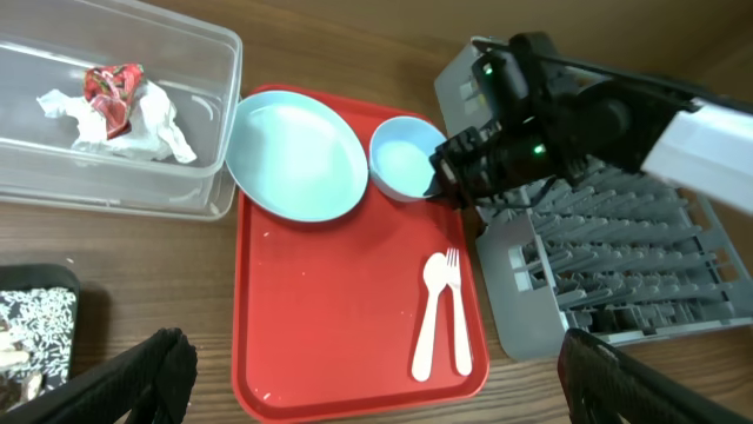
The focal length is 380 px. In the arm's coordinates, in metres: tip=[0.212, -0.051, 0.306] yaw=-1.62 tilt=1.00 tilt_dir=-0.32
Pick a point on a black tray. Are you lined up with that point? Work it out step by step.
Black tray: pixel (48, 279)
Spot straight below the gripper: (244, 394)
Offset right in the image ≈ -0.177 m
Offset up in the image ≈ 0.084 m
Image right, in the arm's axes = (cos(yaw), sin(yaw)) = (cos(-1.62), sin(-1.62)) = (-0.049, -0.999)
Image up, in the arm's axes = (-sin(yaw), cos(yaw)) = (0.999, -0.049)
Move = offset right × image right + offset up × image up = -0.177 × (-0.049, -0.999) + 0.084 × (0.999, -0.049) = (0.093, 0.173) m
New position = tip + move = (0.212, -0.051) + (0.093, 0.173) = (0.305, 0.122) m
Distance to move = √(0.093² + 0.173²) = 0.196 m
Lined up (within 0.02 m)? 0.196 ≥ 0.02, so no
